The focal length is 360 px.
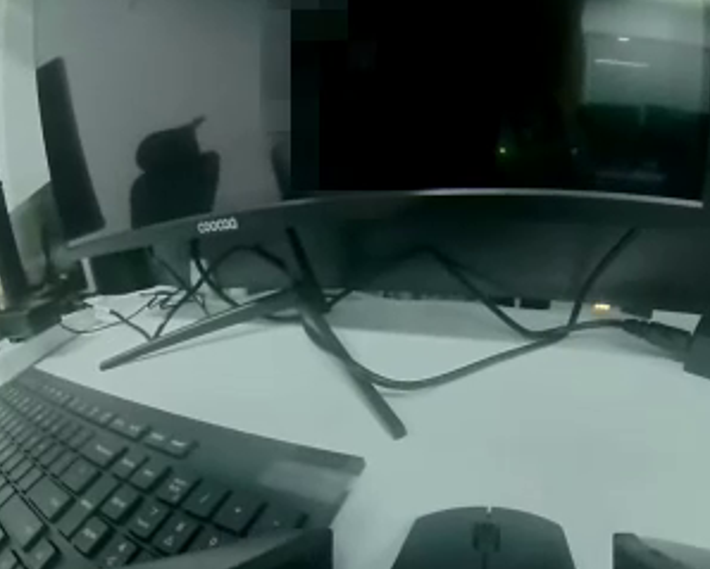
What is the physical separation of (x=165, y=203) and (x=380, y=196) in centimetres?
19.6

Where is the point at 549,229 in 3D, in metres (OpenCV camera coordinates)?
(0.154, -0.050, 0.267)

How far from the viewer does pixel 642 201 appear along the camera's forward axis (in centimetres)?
14.0

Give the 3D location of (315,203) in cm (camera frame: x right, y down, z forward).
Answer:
(-2.5, -5.0, 23.6)

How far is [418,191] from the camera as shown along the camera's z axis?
7.92 inches

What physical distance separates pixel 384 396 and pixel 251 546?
14.5cm

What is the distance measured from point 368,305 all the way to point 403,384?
0.176 meters

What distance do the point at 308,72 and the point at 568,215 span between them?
0.168 metres

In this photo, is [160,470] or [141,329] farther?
[141,329]

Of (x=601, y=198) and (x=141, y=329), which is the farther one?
(x=141, y=329)

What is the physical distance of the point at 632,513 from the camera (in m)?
0.095

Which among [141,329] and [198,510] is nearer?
[198,510]

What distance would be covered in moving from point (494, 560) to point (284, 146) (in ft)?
0.798

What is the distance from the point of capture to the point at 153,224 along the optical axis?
323 millimetres

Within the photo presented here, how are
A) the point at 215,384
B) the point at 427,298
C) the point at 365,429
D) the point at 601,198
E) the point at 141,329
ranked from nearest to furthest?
the point at 601,198, the point at 365,429, the point at 215,384, the point at 427,298, the point at 141,329

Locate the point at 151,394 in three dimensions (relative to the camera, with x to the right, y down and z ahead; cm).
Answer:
(-16.0, 7.7, 27.0)

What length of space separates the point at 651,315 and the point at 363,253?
281 mm

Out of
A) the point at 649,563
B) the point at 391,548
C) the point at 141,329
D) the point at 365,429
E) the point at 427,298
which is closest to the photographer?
the point at 649,563

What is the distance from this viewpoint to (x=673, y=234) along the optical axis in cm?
21.7

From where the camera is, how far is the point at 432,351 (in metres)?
0.266

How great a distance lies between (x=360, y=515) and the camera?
0.132 metres

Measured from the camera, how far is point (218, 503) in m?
0.132

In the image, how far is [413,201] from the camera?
20.3 cm
